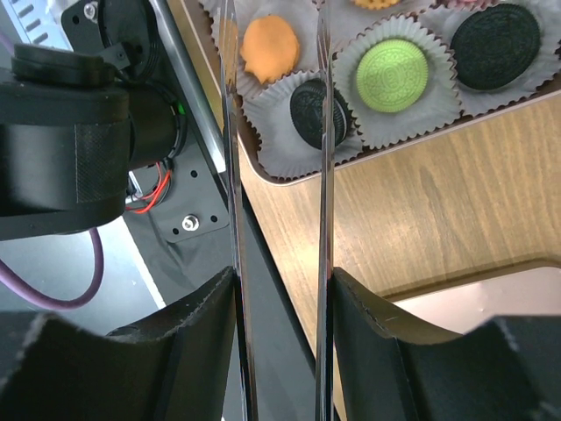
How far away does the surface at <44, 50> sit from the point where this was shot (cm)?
The surface at <44, 50> sits about 14.8 cm away.
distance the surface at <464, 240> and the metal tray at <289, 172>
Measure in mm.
Roughly 139 mm.
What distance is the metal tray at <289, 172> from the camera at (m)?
Somewhere near 0.234 m.
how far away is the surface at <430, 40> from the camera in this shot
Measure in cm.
19.6 cm, roughly.
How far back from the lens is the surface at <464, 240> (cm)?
Its depth is about 25.1 cm.
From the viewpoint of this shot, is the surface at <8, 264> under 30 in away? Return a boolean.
True
